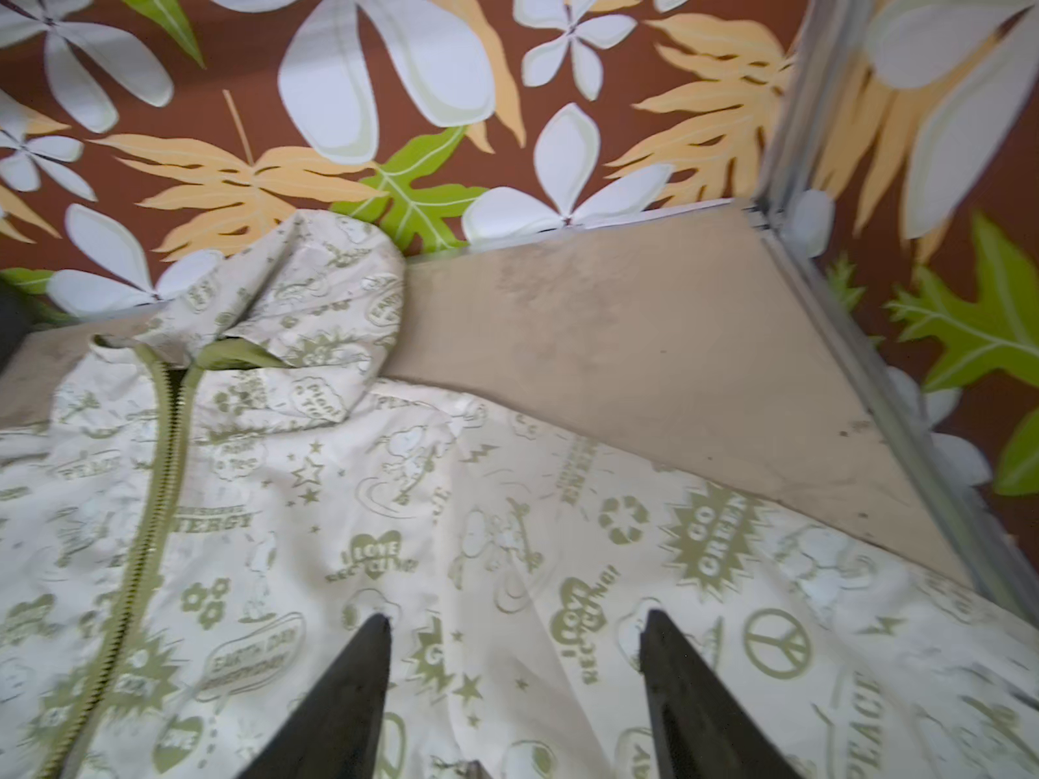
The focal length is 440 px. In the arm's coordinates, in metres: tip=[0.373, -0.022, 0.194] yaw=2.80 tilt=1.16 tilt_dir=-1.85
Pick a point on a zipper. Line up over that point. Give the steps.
Zipper: at (175, 393)
Where the gripper would land: (559, 718)
Gap right in the picture ~ -0.313 m
Gap up in the picture ~ 0.207 m
Picture right, in the arm's axes = (cos(yaw), sin(yaw)) = (cos(2.80), sin(2.80)) = (-0.942, 0.335)
Picture up, in the arm's axes = (-sin(yaw), cos(yaw)) = (-0.335, -0.942)
Move = gap right * picture right + gap up * picture up = -0.313 * (-0.942, 0.335) + 0.207 * (-0.335, -0.942) = (0.226, -0.300) m
New position = tip + move = (0.373, -0.022) + (0.226, -0.300) = (0.599, -0.322) m
Length of the move = sqrt(0.226**2 + (-0.300)**2) = 0.376 m
Already lined up (within 0.02 m)? 0.376 >= 0.02, so no
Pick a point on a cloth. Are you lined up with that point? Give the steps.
Cloth: at (145, 558)
Where the gripper would land: (559, 718)
Gap right in the picture ~ -0.300 m
Gap up in the picture ~ 0.088 m
Picture right, in the arm's axes = (cos(yaw), sin(yaw)) = (cos(2.80), sin(2.80)) = (-0.942, 0.335)
Picture up, in the arm's axes = (-sin(yaw), cos(yaw)) = (-0.335, -0.942)
Move = gap right * picture right + gap up * picture up = -0.300 * (-0.942, 0.335) + 0.088 * (-0.335, -0.942) = (0.253, -0.183) m
New position = tip + move = (0.373, -0.022) + (0.253, -0.183) = (0.626, -0.205) m
Length of the move = sqrt(0.253**2 + (-0.183)**2) = 0.312 m
Lined up (within 0.02 m)? 0.312 >= 0.02, so no
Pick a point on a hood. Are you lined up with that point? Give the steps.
Hood: at (296, 306)
Where the gripper would land: (559, 718)
Gap right in the picture ~ -0.220 m
Gap up in the picture ~ 0.281 m
Picture right, in the arm's axes = (cos(yaw), sin(yaw)) = (cos(2.80), sin(2.80)) = (-0.942, 0.335)
Picture up, in the arm's axes = (-sin(yaw), cos(yaw)) = (-0.335, -0.942)
Move = gap right * picture right + gap up * picture up = -0.220 * (-0.942, 0.335) + 0.281 * (-0.335, -0.942) = (0.113, -0.338) m
New position = tip + move = (0.373, -0.022) + (0.113, -0.338) = (0.486, -0.360) m
Length of the move = sqrt(0.113**2 + (-0.338)**2) = 0.356 m
Lined up (within 0.02 m)? 0.356 >= 0.02, so no
